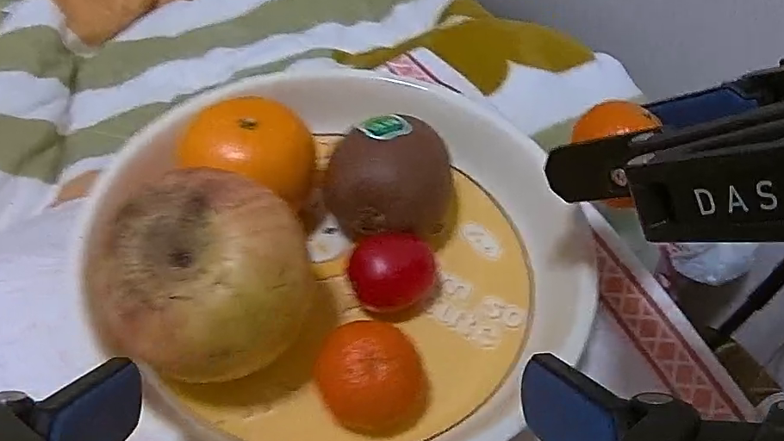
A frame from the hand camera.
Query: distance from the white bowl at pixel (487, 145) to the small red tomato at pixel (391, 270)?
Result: approx 86 mm
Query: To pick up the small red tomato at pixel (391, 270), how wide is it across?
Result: It measures about 32 mm.
